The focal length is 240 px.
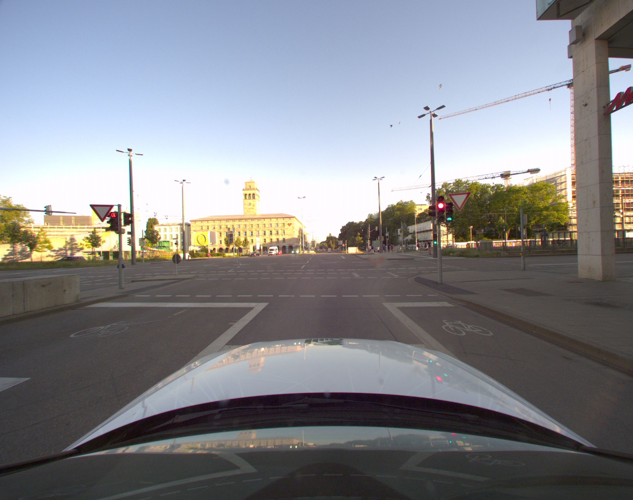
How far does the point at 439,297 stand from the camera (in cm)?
730

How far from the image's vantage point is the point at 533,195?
2514 inches

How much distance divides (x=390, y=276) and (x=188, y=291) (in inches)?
364

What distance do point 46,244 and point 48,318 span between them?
7573 cm

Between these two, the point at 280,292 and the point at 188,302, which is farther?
the point at 280,292

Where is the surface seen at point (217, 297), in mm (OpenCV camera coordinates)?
(-3387, 1577, 7778)

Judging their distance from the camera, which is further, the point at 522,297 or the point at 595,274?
the point at 595,274

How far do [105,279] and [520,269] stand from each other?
25.5m

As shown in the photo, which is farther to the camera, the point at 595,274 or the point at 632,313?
the point at 595,274

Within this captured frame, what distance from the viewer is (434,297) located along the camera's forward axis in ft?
24.1

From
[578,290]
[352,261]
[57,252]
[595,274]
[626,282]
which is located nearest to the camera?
[578,290]

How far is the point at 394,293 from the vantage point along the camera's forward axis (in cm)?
808

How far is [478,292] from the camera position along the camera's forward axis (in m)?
7.66

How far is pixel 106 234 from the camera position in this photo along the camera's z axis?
196ft

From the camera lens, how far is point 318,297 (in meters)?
7.53

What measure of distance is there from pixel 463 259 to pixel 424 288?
1501 cm

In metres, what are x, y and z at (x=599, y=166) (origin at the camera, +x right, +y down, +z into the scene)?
(10.72, -3.13, 9.11)

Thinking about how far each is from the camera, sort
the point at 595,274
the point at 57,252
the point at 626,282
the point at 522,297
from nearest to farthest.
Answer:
the point at 522,297
the point at 626,282
the point at 595,274
the point at 57,252

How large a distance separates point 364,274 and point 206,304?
872cm

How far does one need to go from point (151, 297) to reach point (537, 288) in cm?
1277

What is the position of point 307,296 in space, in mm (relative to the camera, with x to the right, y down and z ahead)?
(-424, 1537, 7674)

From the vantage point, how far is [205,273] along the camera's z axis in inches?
620

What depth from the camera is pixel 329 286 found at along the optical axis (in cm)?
958
